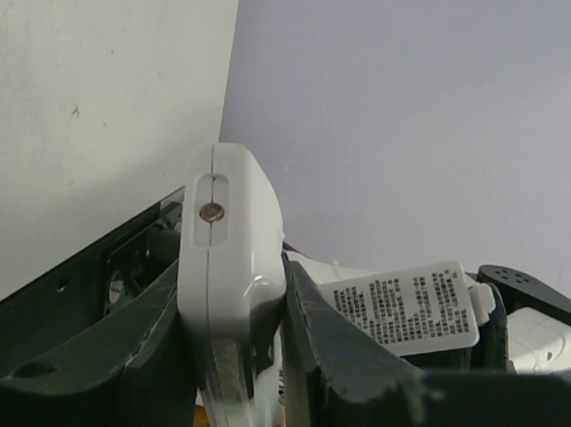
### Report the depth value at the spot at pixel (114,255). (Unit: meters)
0.440 meters

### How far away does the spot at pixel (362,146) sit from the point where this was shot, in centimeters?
78.0 centimeters

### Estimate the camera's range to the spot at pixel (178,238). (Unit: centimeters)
51.5 centimeters

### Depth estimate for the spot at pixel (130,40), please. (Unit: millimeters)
403 millimeters

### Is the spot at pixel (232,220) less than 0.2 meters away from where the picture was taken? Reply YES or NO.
YES

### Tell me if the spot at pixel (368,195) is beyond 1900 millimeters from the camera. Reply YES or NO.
NO

